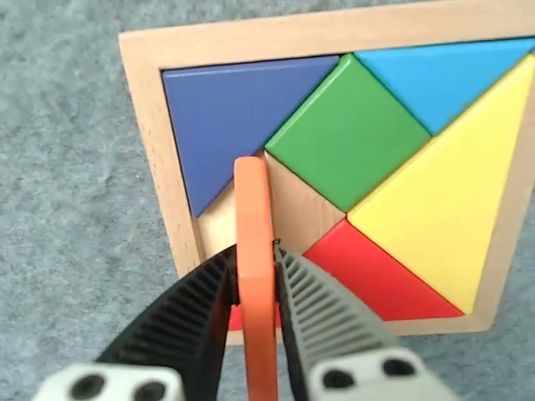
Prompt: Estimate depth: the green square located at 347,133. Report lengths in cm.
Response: 11.0

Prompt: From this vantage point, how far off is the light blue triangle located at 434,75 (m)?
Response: 0.102

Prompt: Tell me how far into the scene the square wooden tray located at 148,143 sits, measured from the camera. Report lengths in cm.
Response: 11.4

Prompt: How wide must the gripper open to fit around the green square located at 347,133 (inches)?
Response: 1.4

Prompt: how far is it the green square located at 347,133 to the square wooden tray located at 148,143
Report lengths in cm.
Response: 5.9

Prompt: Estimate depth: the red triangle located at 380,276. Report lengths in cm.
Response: 13.6

